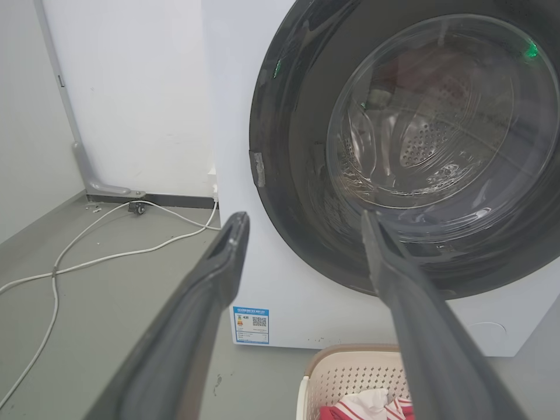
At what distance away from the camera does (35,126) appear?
0.936 metres

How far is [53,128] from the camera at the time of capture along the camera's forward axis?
39.55 inches

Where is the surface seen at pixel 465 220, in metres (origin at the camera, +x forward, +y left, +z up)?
(0.430, -0.297, -0.018)

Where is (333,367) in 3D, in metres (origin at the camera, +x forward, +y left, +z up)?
(0.504, -0.095, -0.278)

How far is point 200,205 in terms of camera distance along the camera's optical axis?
122.7cm

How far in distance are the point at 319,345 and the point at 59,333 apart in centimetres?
61.7

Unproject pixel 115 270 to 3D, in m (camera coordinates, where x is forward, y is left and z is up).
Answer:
(0.918, 0.493, -0.182)

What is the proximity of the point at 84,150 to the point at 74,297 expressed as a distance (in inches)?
22.98

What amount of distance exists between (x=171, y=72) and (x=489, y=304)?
106.7cm

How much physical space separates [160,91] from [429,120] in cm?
89.7

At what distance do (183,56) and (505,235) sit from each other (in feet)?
3.179

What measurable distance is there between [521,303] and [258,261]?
0.503m

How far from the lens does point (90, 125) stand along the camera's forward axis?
108.1 cm

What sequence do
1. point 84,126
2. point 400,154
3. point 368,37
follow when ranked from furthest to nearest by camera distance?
point 84,126 → point 400,154 → point 368,37

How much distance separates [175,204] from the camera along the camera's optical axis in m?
1.235

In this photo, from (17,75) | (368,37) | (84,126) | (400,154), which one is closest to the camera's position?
(368,37)

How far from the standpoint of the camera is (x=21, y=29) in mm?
824

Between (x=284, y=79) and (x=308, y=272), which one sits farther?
(x=308, y=272)

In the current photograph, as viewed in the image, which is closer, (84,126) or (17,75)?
(17,75)

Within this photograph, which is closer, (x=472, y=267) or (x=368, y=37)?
(x=368, y=37)

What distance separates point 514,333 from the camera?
54.1 centimetres

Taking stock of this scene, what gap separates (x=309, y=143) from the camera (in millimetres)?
374

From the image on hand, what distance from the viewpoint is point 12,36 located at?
807 mm
